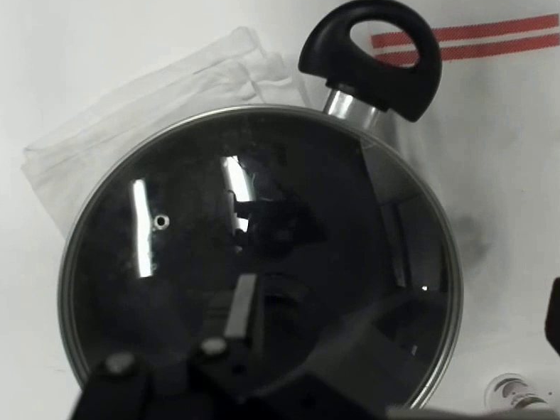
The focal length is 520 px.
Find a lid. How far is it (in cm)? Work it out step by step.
Position in the image: (262, 190)
Edge pixels: (72, 234), (458, 268)
Apparent size = √((458 − 72)² + (268 − 234)²) = 387 px
Actual size ≈ 23.1 cm
Distance from the camera = focal length × actual size / apparent size = 520 × 23.1 / 387 = 31.0 cm
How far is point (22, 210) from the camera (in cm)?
39.7
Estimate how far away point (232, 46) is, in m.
0.386
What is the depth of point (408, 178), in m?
0.311
